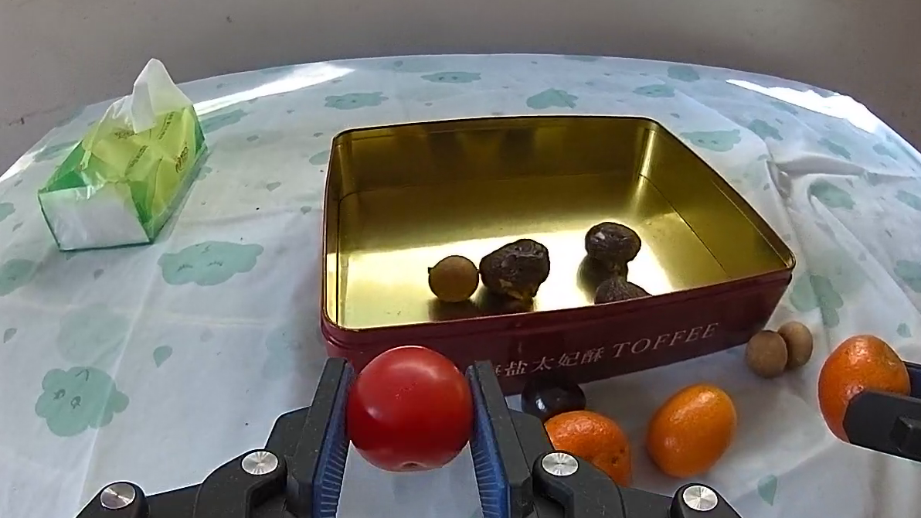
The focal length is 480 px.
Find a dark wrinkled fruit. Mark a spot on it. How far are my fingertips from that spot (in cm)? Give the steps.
Where the fingertips would meet: pixel (406, 373), depth ~ 13.1 cm
Dark wrinkled fruit: pixel (514, 271), depth ~ 22.9 cm
Forward = object depth - fingertip depth = 22.9 - 13.1 = 9.8 cm
Right of the fingertips ~ 5.2 cm
Down from the fingertips ~ -2.4 cm
Distance = sqrt(forward**2 + right**2 + down**2) = sqrt(9.8**2 + 5.2**2 + (-2.4)**2) = 11.4 cm
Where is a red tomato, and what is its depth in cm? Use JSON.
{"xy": [411, 403], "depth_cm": 10.1}
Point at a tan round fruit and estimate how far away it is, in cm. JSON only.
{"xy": [767, 348], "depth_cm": 18.4}
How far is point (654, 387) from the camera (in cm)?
19.6
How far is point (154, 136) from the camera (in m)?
0.32
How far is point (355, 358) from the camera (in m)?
0.18
